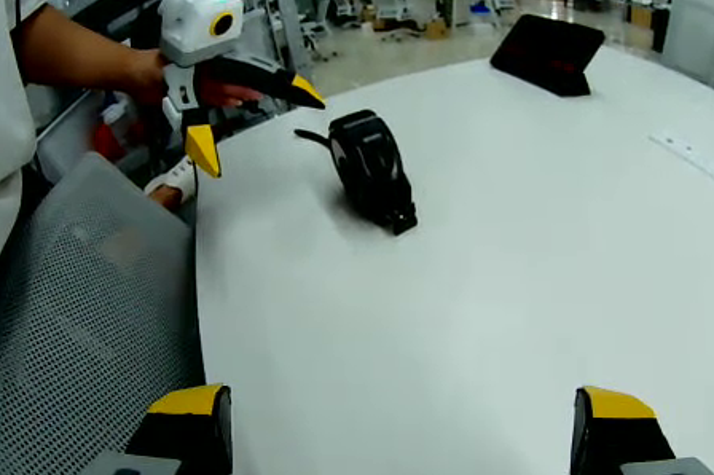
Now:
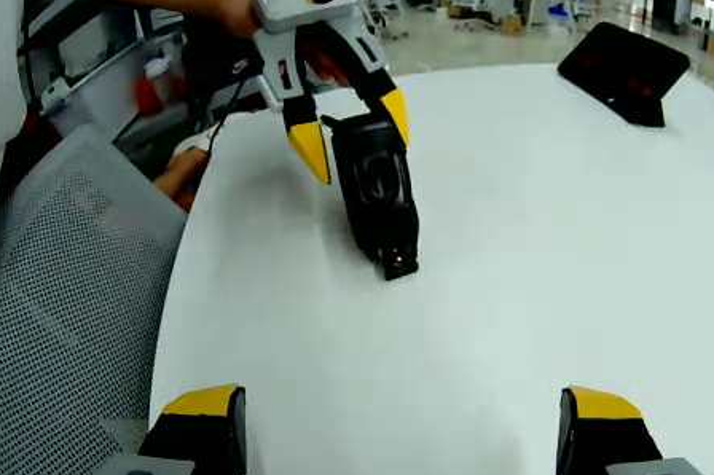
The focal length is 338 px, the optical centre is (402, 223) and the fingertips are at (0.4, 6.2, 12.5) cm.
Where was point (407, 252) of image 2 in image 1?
[406, 211]
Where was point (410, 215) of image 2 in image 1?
[404, 184]
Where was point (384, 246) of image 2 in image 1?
[388, 210]
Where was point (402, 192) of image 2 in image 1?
[396, 166]
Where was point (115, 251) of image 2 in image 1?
[135, 267]
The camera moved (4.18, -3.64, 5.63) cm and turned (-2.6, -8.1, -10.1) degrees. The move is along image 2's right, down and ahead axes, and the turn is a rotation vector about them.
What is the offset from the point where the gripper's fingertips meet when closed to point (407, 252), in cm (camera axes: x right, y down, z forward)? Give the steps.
Same point in image 1: (406, 211)
Lens distortion: small
With the camera's turn undone = (406, 211) rotated by (2.6, 8.1, 10.1) degrees = (457, 201)
Disparity in y = 201 - 252 = -51 px
Pixels from centre = 201 - 223 = -22 px
Depth = (focal length * move down - pixels from centre * move ahead) / disparity = (338 * (-3.64) - (-22) * 5.63) / (-51) = (-1230.32 - (-123.86)) / (-51) = -1106.46 / (-51) = 21.7 cm
Right of the camera = (x - centre x) * depth / focal length = (407 - 402) * 21.7 / 338 = 0.3 cm
Down from the camera = (y - centre y) * depth / focal length = (252 - 223) * 21.7 / 338 = 1.9 cm
Offset = (right, down, depth) - fingertips = (0.3, 1.9, 21.7) - (0.4, 6.2, 12.5) = (-0.1, -4.3, 9.2) cm
Would the fingertips close on that exact spot? no
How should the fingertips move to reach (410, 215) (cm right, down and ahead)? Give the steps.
Same point in image 1: (404, 184)
Lens distortion: small
With the camera's turn undone = (404, 184) rotated by (2.6, 8.1, 10.1) degrees = (460, 173)
Disparity in x = 460 - 410 = 50 px
Pixels from centre = 460 - 402 = 58 px
Depth = (focal length * move right - pixels from centre * move ahead) / disparity = (338 * 4.18 - 58 * 5.63) / 50 = (1412.84 - 326.54) / 50 = 1086.3 / 50 = 21.7 cm
Right of the camera = (x - centre x) * depth / focal length = (410 - 402) * 21.7 / 338 = 0.5 cm
Down from the camera = (y - centre y) * depth / focal length = (215 - 223) * 21.7 / 338 = -0.5 cm
Offset = (right, down, depth) - fingertips = (0.5, -0.5, 21.7) - (0.4, 6.2, 12.5) = (0.1, -6.7, 9.2) cm
Would the fingertips close on that exact spot? no
